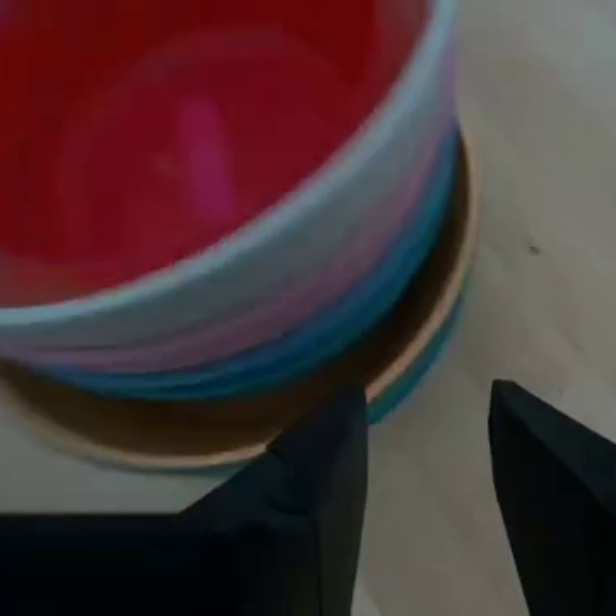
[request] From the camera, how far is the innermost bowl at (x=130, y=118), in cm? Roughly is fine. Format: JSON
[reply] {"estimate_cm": 18}
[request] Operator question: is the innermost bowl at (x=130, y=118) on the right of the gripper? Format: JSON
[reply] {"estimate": false}
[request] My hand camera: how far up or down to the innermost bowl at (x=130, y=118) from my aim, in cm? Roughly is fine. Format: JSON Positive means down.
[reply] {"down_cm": -5}
